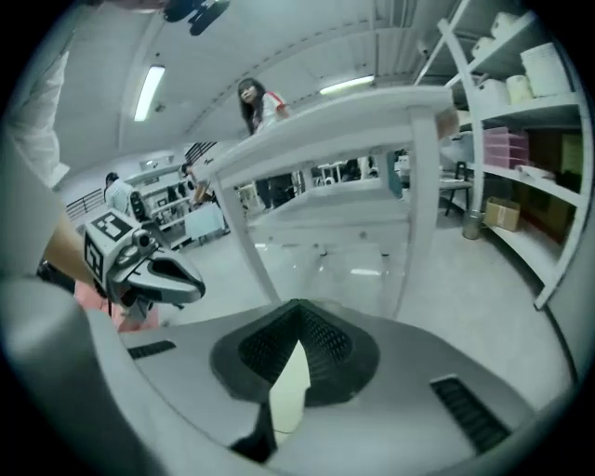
The estimated depth of the spot at (238, 152) from the camera is 25.7 cm.
The distance separating the spot at (231, 264) and the spot at (346, 110) is roughly 171.6 cm.
Of the spot at (303, 241) and the spot at (209, 277), the one with the larger depth is the spot at (209, 277).
The camera sees the spot at (355, 194) at a depth of 49.2 cm.
